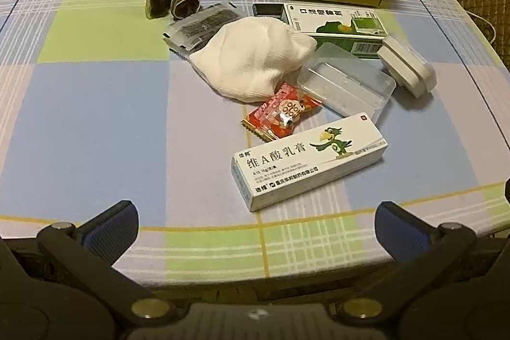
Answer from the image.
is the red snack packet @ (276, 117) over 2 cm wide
yes
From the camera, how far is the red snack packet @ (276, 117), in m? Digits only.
0.314
